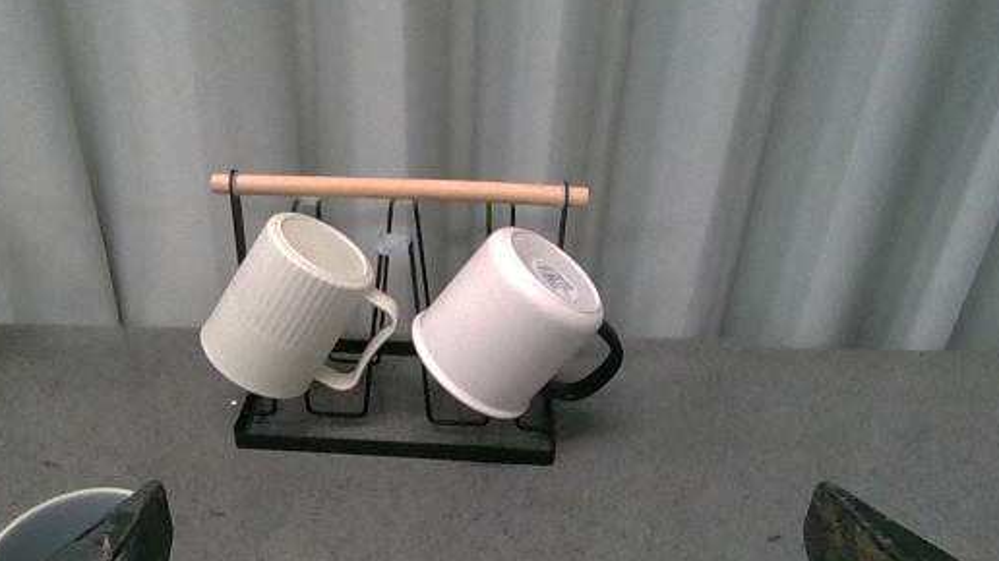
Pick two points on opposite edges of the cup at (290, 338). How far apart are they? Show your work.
Physical size: about 11.7 cm
Edges: (256, 394), (352, 242)
Apparent size = sqrt((352 - 256)^2 + (394 - 242)^2) = 180 px
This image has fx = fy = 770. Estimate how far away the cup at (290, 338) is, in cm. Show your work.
Distance = focal length * physical size / apparent size = 770 * 11.7 / 180 = 50.0 cm
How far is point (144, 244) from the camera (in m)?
0.671
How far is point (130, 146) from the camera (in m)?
0.626
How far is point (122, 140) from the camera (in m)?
0.626
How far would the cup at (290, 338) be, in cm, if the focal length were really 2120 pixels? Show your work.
Distance = focal length * physical size / apparent size = 2120 * 11.7 / 180 = 137.8 cm
